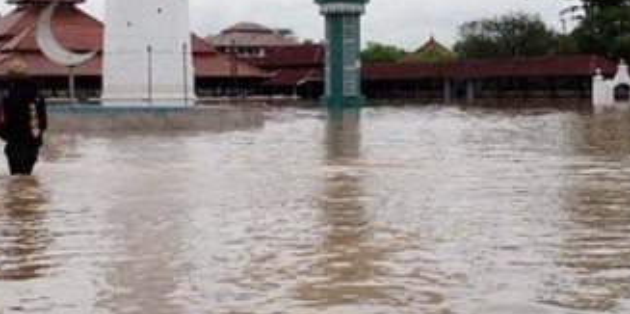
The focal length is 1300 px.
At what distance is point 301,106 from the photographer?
5423 cm

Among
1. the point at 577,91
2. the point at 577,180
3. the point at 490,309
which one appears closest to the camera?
the point at 490,309

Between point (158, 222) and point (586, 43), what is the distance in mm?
54933

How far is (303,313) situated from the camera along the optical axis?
18.0ft

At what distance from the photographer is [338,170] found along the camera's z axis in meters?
14.5

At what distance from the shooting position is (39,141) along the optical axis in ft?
41.2

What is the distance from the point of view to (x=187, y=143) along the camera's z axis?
2190 centimetres

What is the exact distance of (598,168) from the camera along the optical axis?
14.1 m

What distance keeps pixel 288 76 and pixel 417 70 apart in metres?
7.40

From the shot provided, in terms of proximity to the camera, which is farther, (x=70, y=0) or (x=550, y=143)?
(x=70, y=0)

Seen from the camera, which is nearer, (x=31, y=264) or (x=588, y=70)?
(x=31, y=264)

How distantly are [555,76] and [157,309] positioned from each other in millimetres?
53026

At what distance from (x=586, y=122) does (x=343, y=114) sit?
11.9 metres

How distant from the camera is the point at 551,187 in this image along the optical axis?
1161 cm

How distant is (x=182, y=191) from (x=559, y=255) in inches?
207

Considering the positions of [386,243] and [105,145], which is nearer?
[386,243]

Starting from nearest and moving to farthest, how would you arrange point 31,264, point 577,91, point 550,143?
point 31,264
point 550,143
point 577,91

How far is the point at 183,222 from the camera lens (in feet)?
29.7

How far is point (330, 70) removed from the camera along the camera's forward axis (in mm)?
46209

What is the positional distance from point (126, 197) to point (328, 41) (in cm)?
3605

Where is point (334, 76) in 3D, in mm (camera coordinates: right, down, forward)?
(683, -2865, 46087)

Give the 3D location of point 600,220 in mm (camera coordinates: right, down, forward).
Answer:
(1939, 433, 8825)

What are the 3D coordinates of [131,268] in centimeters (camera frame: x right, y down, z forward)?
(-95, 58, 683)
